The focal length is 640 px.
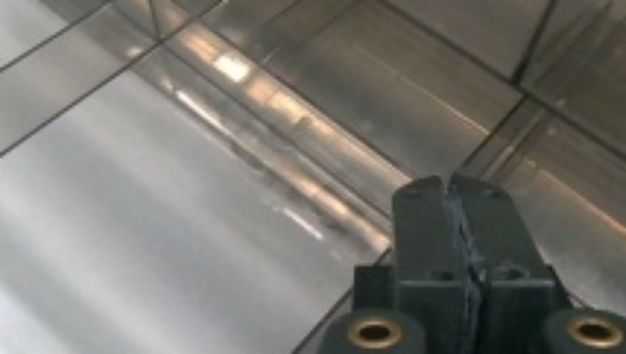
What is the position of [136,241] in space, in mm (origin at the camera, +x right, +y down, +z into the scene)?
(-42, 15, 158)

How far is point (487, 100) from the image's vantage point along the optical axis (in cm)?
19.2

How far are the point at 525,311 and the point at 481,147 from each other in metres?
0.115

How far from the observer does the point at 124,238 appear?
15.8 cm

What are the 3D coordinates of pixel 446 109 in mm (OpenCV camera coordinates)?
(40, -20, 189)

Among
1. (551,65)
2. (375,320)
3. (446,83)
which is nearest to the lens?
(375,320)

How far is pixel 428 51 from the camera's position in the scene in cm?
20.2

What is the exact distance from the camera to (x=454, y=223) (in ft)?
0.287

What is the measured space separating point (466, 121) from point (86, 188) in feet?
0.348

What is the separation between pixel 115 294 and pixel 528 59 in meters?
0.105

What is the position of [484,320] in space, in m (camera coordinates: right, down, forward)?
(0.021, 0.017, 0.075)

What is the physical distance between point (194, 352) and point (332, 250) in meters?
0.040

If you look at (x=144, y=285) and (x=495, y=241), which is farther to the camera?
(x=144, y=285)

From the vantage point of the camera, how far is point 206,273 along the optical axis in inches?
6.08

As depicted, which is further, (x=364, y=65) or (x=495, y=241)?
(x=364, y=65)

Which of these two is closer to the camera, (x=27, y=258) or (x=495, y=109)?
(x=27, y=258)

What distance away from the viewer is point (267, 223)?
16.3 cm

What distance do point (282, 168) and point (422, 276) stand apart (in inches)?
3.98

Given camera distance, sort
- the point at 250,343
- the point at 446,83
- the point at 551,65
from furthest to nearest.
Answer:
the point at 446,83 → the point at 250,343 → the point at 551,65

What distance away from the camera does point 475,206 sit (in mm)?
91

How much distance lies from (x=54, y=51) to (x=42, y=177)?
0.142 feet

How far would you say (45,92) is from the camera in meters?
0.182

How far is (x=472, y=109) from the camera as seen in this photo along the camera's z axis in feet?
0.623
